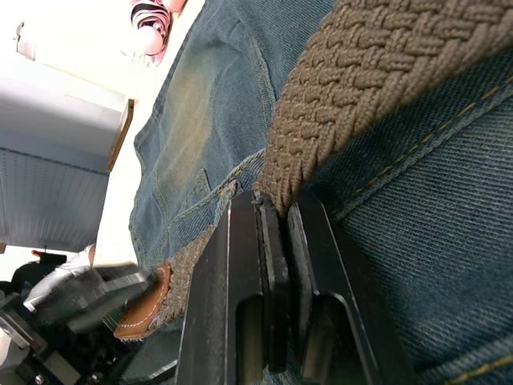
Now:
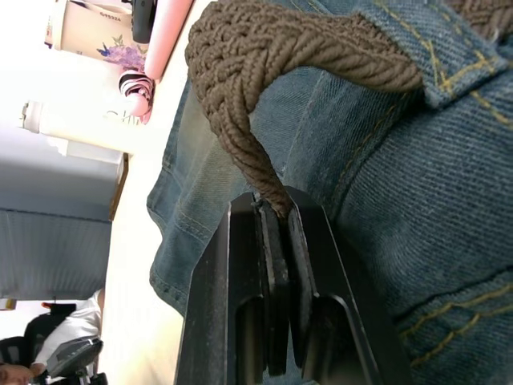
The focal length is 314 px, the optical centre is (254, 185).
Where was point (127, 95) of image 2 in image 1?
[139, 27]
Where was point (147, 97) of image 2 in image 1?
[162, 33]
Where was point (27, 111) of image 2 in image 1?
[22, 31]
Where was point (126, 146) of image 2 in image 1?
[132, 90]
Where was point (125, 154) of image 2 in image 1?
[130, 100]
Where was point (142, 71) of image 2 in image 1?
[159, 3]
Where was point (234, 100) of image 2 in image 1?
moved
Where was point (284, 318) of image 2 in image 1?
on the gripper
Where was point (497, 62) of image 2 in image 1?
out of view
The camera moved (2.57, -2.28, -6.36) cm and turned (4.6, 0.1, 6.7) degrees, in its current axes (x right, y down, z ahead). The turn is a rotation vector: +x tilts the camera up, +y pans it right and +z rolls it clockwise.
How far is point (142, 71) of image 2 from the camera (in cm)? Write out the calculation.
Match in image 1: (159, 3)
Lens distortion: small
Corrected for the turn = (159, 3) rotated by (-4.6, -0.1, -6.7) degrees = (144, 47)
Parallax in y = 47 - 71 = -24 px
Pixels from centre = 47 - 185 = -138 px
Depth = (focal length * move down - pixels from centre * move ahead) / parallax = (314 * (-2.28) - (-138) * (-6.36)) / (-24) = (-715.92 - 877.68) / (-24) = -1593.6 / (-24) = 66.4 cm
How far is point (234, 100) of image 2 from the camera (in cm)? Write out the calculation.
Match in image 1: it moved, so can't triangulate
Estimated depth ≈ 6.2 cm
